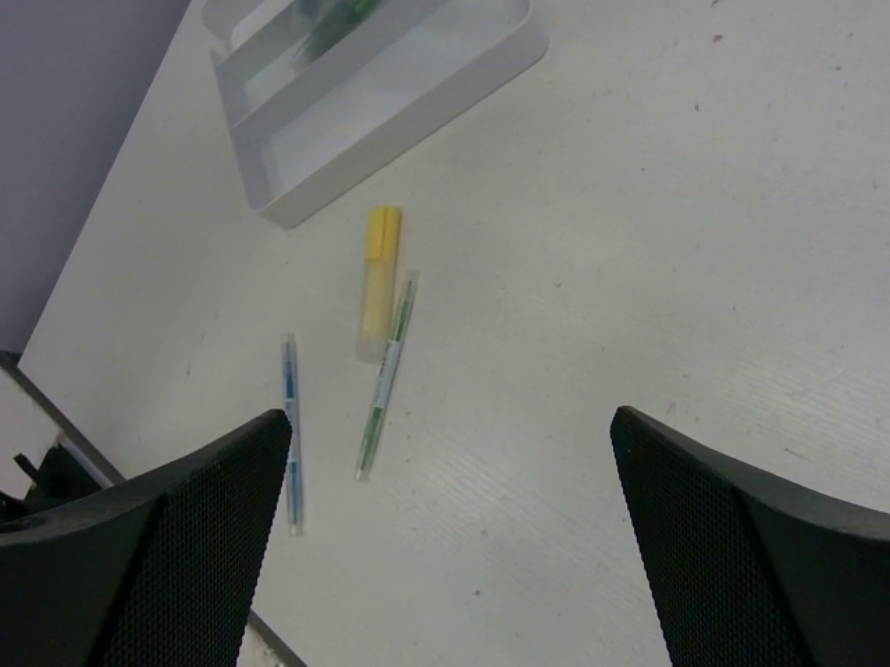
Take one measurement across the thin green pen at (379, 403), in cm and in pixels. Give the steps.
Real size ≈ 15.5 cm
Opposite edges: (360, 480), (413, 270)
Size in pixels = √((413 − 360)² + (480 − 270)²) = 217 px
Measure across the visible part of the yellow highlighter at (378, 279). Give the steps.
Real size ≈ 11.6 cm
Opposite edges: (372, 362), (385, 206)
Size in pixels = √((385 − 372)² + (362 − 206)²) = 157 px
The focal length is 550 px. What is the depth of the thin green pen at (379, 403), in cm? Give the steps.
Depth = focal length × real size / size in pixels = 550 × 15.5 / 217 = 39.3 cm
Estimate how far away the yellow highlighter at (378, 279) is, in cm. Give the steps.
Depth = focal length × real size / size in pixels = 550 × 11.6 / 157 = 40.6 cm
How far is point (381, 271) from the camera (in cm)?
39.8
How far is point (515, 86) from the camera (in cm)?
39.2
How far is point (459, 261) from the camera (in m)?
0.384
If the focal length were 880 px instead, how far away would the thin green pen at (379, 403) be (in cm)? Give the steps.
Depth = focal length × real size / size in pixels = 880 × 15.5 / 217 = 62.9 cm
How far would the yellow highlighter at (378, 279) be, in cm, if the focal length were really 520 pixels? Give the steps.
Depth = focal length × real size / size in pixels = 520 × 11.6 / 157 = 38.4 cm
